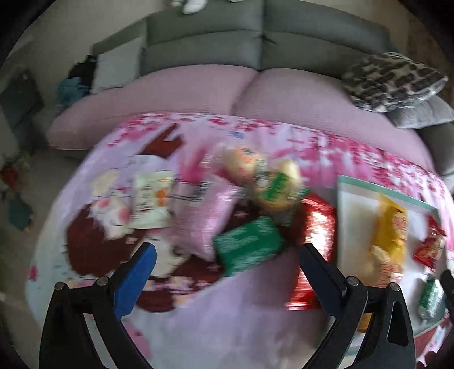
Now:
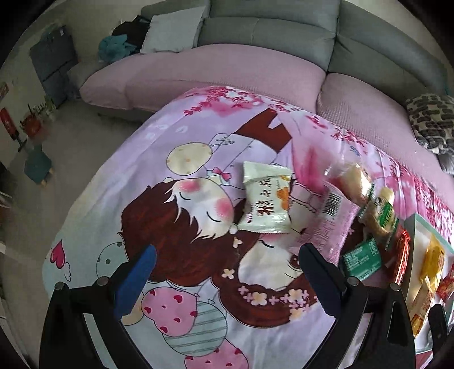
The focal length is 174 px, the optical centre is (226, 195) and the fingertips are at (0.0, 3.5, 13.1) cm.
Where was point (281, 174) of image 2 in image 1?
[161, 177]
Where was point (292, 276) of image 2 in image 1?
[176, 264]
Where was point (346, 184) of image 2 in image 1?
[228, 169]
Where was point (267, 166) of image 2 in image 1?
[151, 174]
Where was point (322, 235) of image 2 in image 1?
[185, 221]
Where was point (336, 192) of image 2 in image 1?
[210, 179]
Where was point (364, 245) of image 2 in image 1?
[250, 225]
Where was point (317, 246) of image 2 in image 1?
[181, 232]
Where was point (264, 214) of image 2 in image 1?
[146, 213]
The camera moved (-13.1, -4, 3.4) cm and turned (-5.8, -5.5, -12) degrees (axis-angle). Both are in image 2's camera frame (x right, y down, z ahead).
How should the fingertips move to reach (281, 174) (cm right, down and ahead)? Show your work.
Same point in image 1: (161, 177)
Lens distortion: small
Corrected for the turn = (161, 177) rotated by (5.8, 5.5, 12) degrees = (185, 148)
Shift in x = 185 - 281 = -96 px
Pixels from centre = 185 - 226 = -41 px
Depth = (focal length · move right - pixels from centre · move ahead) / shift = (174 · (-13.1) - (-41) · 3.4) / (-96) = (-2279.4 - (-139.4)) / (-96) = -2140 / (-96) = 22.3 cm
Right of the camera ≈ 7.4 cm
Down from the camera ≈ -2.7 cm
From the fingertips = (right, down, depth) - fingertips = (7.4, -2.7, 22.3) - (0.0, 3.5, 13.1) = (7.4, -6.2, 9.2) cm
Between the fingers? no
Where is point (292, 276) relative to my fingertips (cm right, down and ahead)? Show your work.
Same point in image 1: (176, 264)
Lens distortion: too large to triangulate
Depth ≈ 16.9 cm
Right of the camera ≈ 7.4 cm
Down from the camera ≈ 9.1 cm
From the fingertips = (right, down, depth) - fingertips = (7.4, 9.1, 16.9) - (0.0, 3.5, 13.1) = (7.4, 5.6, 3.8) cm
Between the fingers? no
